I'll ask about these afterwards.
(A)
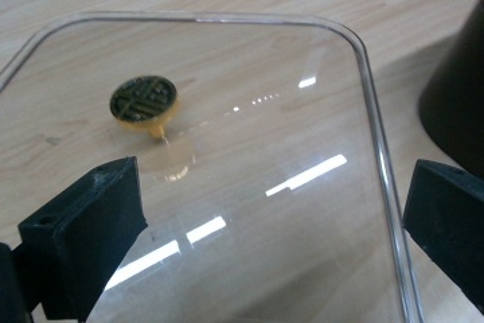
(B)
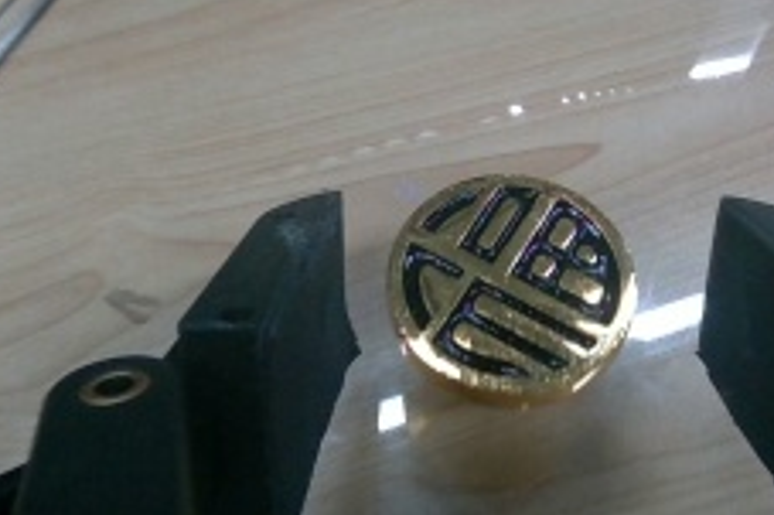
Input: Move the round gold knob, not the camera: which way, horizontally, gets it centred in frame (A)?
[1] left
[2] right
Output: [2] right
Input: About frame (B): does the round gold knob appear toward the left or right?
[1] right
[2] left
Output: [1] right
